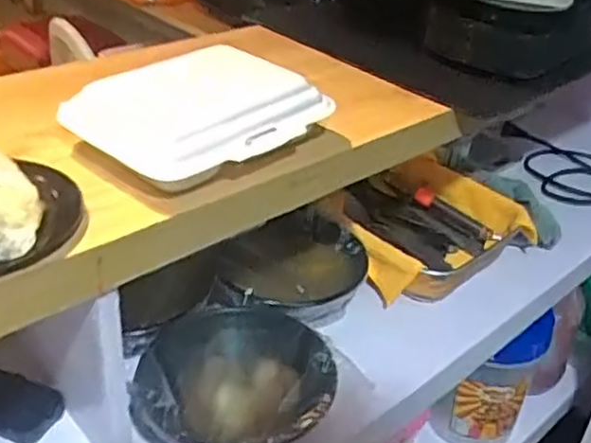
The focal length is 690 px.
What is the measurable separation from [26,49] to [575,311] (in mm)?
1767

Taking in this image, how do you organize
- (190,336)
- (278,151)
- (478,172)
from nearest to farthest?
(278,151), (190,336), (478,172)

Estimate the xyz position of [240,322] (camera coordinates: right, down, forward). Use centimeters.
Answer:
(-5.3, 9.6, 66.5)

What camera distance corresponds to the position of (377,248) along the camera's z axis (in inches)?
30.83

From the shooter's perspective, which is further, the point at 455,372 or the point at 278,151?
the point at 455,372

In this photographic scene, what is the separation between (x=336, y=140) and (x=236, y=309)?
19.6 cm

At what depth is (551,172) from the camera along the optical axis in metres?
1.088

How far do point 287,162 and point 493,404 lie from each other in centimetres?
62.2

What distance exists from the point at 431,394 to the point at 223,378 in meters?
0.245

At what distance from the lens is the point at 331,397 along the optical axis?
0.584 metres

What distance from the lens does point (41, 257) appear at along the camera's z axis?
435 mm

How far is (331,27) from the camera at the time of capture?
93.8 cm

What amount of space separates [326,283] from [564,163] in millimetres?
561

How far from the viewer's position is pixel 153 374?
1.933 feet

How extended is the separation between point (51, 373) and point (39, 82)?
0.263 metres

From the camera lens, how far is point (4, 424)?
60.2 cm

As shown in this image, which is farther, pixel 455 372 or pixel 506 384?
pixel 506 384

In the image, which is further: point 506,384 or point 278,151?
point 506,384

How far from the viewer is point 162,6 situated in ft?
4.927

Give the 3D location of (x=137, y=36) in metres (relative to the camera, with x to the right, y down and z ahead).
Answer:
(-0.397, -0.467, 1.739)

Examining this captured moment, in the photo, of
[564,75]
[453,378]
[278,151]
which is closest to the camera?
[278,151]

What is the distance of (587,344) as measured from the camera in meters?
1.192

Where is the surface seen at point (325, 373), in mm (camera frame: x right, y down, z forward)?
(26, 133, 608)
